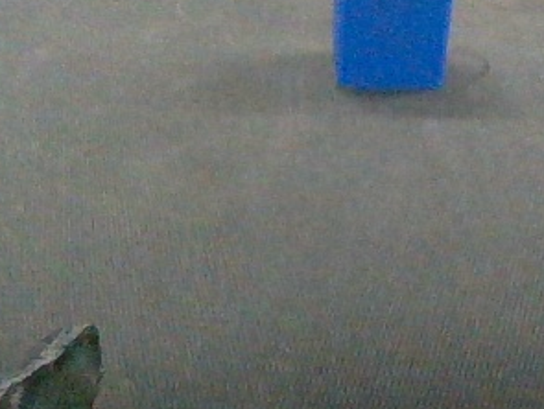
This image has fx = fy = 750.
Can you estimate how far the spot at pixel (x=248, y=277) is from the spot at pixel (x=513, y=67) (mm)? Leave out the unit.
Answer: 192
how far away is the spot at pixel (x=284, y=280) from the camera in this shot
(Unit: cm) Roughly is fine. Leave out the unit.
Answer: 22
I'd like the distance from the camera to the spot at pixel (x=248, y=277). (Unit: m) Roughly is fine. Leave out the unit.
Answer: 0.22
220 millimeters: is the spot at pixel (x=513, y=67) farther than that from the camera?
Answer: Yes.
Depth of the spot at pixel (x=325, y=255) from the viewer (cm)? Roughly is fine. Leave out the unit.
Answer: 23
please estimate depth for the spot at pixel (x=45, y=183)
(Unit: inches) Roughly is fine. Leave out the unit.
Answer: 10
